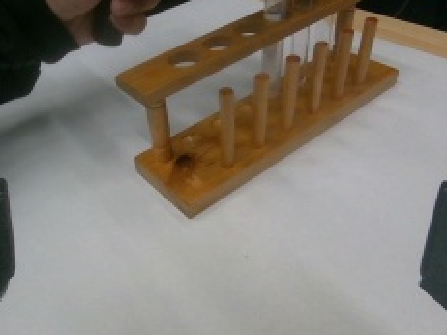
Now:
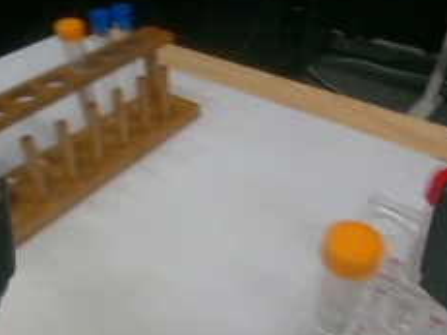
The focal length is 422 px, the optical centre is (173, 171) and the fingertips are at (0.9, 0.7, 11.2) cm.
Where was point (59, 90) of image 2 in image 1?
[251, 41]
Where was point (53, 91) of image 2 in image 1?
[245, 42]
